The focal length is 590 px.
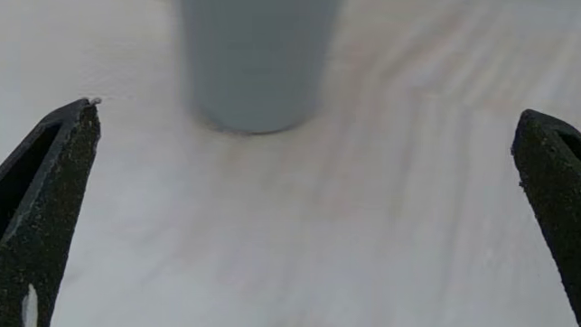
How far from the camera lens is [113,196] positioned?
23.2cm

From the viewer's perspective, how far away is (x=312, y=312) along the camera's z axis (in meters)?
0.203

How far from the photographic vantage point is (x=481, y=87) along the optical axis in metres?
0.297

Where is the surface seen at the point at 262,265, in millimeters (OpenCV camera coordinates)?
(-10, 36, 214)

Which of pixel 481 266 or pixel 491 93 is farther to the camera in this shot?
pixel 491 93

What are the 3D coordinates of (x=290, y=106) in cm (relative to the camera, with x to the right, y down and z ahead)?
(0.0, -2.5, 25.3)

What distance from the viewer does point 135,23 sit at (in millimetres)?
320

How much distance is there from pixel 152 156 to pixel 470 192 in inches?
5.24

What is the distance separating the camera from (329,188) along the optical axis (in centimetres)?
24.3

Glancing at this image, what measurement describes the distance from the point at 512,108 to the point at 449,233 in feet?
0.293

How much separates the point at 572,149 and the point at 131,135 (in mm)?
187

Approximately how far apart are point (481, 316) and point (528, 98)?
0.131m

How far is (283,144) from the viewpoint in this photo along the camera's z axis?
25.9 centimetres

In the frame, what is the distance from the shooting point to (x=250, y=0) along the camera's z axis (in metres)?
0.206

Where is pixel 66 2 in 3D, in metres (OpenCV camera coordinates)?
(-0.130, -0.094, 0.332)

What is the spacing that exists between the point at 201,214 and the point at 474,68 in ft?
0.546

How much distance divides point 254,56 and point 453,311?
0.117 meters

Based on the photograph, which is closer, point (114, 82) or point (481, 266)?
point (481, 266)

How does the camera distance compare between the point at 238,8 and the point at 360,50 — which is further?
the point at 360,50

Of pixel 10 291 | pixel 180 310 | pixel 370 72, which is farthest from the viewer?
pixel 370 72

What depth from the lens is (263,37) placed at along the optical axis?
0.718 feet

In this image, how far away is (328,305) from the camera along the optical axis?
0.205m

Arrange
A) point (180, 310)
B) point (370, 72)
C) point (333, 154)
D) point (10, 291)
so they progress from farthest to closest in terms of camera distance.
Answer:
point (370, 72) > point (333, 154) > point (180, 310) > point (10, 291)
